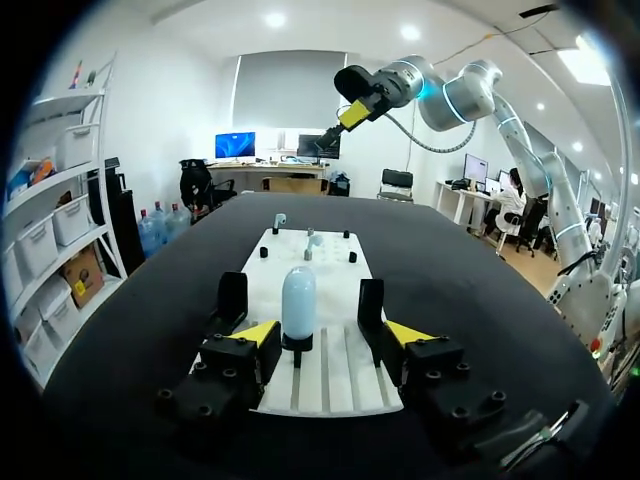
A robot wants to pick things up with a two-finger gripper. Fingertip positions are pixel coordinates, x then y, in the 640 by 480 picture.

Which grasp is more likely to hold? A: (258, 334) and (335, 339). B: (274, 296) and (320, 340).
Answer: B

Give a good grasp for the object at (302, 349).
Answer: [[266, 315], [331, 320]]

